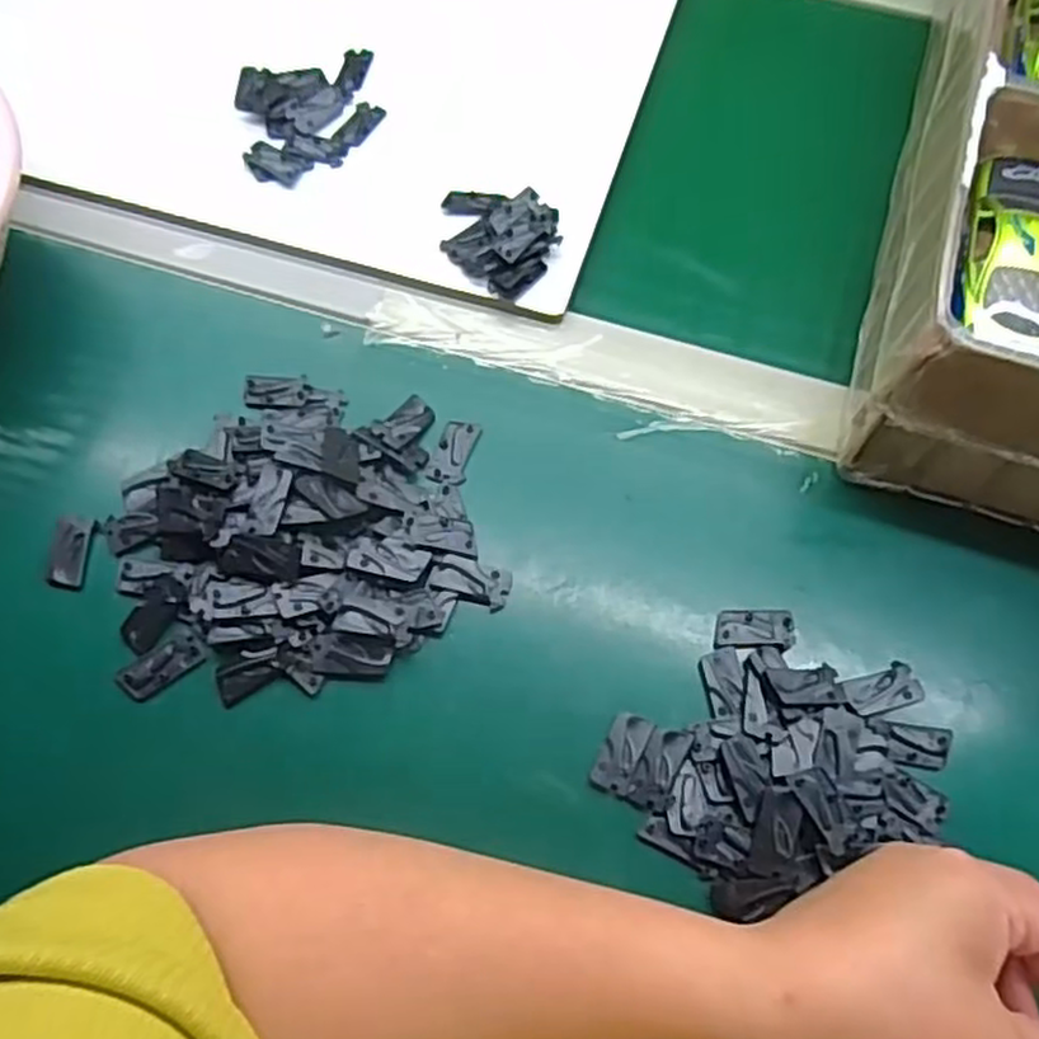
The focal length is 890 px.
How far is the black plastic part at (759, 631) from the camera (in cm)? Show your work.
Edges: (714, 629), (795, 632)
Actual size ≈ 3.6 cm
Size in the image = √((795 - 714)² + (632 - 629)²) = 81 px
Distance from the camera = focal length · actual size / size in the image = 890 · 3.6 / 81 = 39.6 cm
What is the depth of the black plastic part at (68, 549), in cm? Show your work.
Edges: (76, 516), (62, 588)
Actual size ≈ 3.3 cm
Size in the image = √((76 - 62)² + (588 - 516)²) = 73 px
Distance from the camera = focal length · actual size / size in the image = 890 · 3.3 / 73 = 40.2 cm
